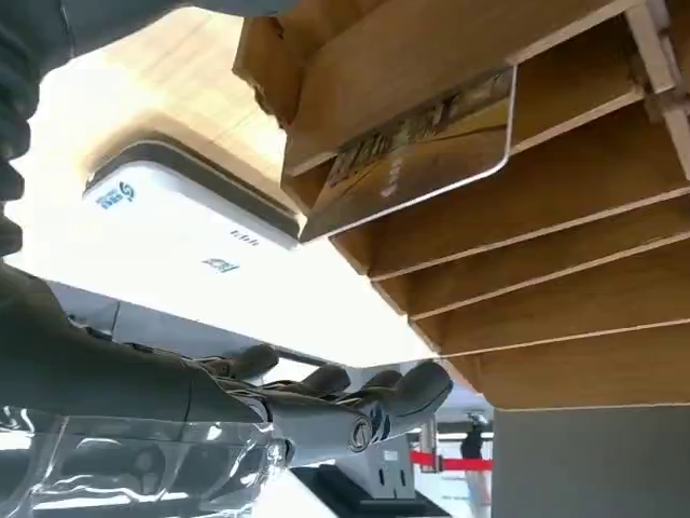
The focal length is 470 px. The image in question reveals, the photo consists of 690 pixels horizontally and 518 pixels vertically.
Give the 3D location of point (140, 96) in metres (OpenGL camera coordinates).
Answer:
(-0.106, 0.084, -0.239)

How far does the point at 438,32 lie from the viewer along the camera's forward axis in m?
0.127

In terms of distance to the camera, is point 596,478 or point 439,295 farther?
point 596,478

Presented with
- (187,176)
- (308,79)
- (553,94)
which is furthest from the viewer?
(187,176)

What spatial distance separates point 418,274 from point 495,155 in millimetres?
105

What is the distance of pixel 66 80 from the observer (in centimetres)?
22.9

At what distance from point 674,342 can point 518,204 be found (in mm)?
82

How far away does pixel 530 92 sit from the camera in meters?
0.124

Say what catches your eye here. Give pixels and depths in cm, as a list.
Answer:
- gold-printed card (417, 151): 10.8 cm
- rack (579, 215): 13.0 cm
- sensor (191, 222): 29.2 cm

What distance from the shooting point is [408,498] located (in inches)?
58.27

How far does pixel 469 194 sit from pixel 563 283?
51 millimetres

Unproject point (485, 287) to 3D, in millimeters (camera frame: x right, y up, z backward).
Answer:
(49, -10, -163)

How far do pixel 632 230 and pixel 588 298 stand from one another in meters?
0.039

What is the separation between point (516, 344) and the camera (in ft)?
0.575

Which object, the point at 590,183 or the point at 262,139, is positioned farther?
the point at 262,139

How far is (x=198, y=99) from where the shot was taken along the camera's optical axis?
0.240m

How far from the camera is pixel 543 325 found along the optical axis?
0.172 meters

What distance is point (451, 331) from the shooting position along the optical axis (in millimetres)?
197
